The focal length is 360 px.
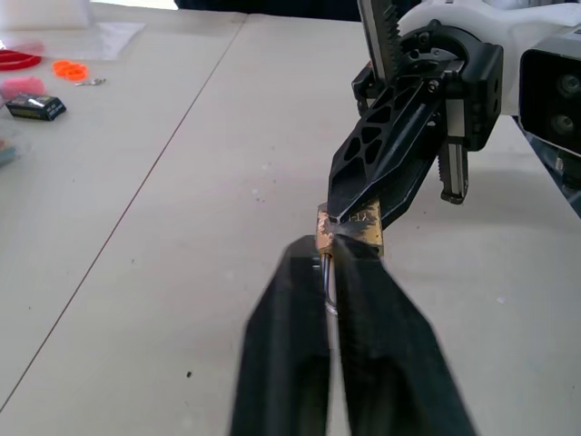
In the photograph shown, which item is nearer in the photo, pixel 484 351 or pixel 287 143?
pixel 484 351

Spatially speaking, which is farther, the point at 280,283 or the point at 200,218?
the point at 200,218

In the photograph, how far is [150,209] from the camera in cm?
29.4

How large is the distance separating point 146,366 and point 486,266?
9.42 inches

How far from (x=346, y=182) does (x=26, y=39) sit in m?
0.59

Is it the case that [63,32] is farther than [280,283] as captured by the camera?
Yes

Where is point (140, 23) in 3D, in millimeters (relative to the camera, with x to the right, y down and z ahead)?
(-244, -319, 575)

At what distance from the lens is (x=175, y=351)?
0.21 m

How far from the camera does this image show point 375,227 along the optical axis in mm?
118

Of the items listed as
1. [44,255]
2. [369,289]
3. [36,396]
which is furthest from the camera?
[44,255]

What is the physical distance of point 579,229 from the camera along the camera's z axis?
0.29 meters

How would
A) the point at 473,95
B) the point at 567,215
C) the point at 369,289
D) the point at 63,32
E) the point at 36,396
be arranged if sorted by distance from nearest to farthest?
the point at 369,289
the point at 473,95
the point at 36,396
the point at 567,215
the point at 63,32

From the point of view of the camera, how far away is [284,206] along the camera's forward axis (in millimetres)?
302

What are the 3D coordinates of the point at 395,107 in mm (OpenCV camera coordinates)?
(40, -43, 136)

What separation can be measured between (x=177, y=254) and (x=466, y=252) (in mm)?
216

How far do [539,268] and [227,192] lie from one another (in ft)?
0.83

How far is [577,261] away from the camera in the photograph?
26.7 cm

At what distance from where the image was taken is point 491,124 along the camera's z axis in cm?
15.4

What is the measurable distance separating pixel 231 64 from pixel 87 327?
0.39 meters

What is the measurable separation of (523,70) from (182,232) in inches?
9.20

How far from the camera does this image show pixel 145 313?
229 mm

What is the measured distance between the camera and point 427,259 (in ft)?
0.87

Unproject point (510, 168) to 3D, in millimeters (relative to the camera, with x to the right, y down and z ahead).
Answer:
(217, -50, 348)
